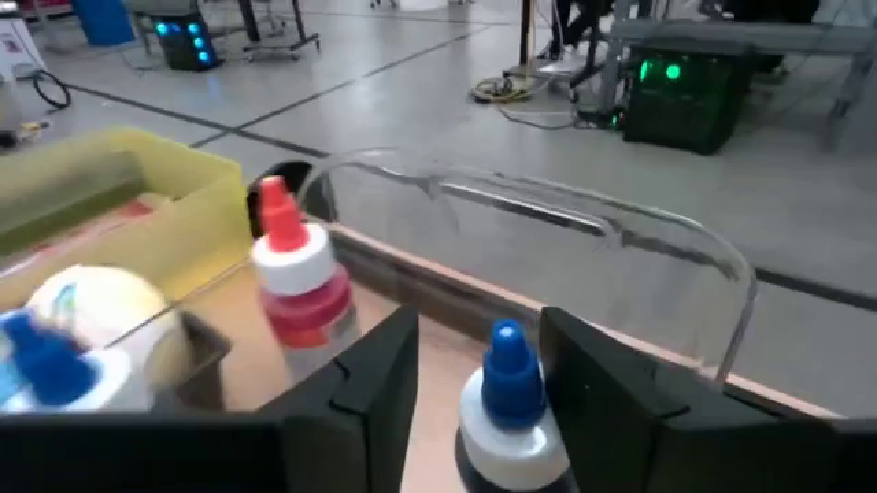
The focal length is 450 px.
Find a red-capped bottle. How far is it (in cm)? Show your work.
Pixel: (295, 281)
Edges: (262, 287), (333, 257)
Apparent size = √((333 - 262)² + (287 - 257)²) = 77 px
Actual size ≈ 2.8 cm
Depth = focal length × actual size / apparent size = 450 × 2.8 / 77 = 16.4 cm
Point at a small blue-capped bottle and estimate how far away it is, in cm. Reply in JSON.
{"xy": [511, 396], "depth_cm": 9.5}
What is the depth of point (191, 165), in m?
0.336
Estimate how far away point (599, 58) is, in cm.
297.8
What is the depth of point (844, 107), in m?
2.196
